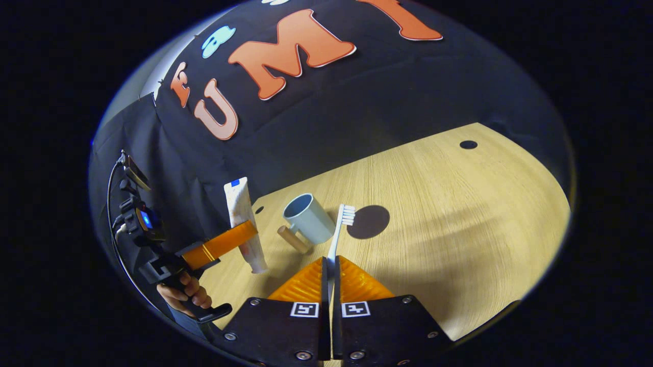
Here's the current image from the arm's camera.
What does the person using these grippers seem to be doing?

They seem to be handling toothbrushing items, perhaps to put toothpaste on a brush or place the items in the mug.

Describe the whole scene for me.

A light wooden table stands in front of a dark cloth backdrop with large colourful letters on it. A mug sits on the table, while a gripper in the foreground has a toothbrush at its tips. On the left, a hand operates another gripper with orange fingers next to a white tube.

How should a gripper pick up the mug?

Grip it gently by the handle or around its sides, keeping it upright so that it doesn't tip over.

what depth is the cup seen at (307, 219) at
No need to be exact. Spell it out.

two hundred eighty-nine millimetres

